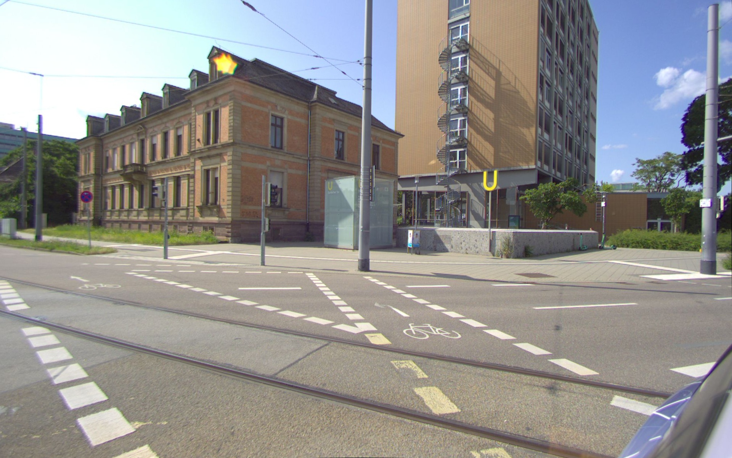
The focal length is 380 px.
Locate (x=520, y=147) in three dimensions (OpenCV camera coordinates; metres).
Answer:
(17.10, -7.96, 40.45)

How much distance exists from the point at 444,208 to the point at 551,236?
22.1 m

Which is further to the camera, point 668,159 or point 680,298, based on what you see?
point 668,159

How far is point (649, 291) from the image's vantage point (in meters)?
10.6

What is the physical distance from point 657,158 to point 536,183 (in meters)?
51.1

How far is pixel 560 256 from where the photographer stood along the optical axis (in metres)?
19.9

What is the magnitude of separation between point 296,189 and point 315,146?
3.76 meters

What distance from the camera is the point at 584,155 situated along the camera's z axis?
200 feet

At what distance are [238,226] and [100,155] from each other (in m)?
30.6

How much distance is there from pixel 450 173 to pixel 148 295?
3830 centimetres

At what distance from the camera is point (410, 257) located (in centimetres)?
1762

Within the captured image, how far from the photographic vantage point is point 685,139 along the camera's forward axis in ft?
178

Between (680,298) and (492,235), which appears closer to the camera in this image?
(680,298)

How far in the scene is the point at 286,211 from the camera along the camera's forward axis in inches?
1139

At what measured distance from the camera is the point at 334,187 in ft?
76.7

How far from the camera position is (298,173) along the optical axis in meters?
30.1

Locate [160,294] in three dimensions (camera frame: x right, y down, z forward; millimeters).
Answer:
(-4041, 1346, 7623)

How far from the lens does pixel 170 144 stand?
33.4 meters

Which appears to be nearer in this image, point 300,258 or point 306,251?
point 300,258

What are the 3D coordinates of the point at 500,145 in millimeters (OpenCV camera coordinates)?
(15366, -8367, 41890)

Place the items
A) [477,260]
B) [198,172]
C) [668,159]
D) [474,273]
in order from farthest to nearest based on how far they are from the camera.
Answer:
[668,159] > [198,172] > [477,260] > [474,273]

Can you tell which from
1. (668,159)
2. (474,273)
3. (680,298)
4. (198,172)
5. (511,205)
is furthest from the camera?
(668,159)

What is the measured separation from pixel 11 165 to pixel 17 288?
77905 millimetres
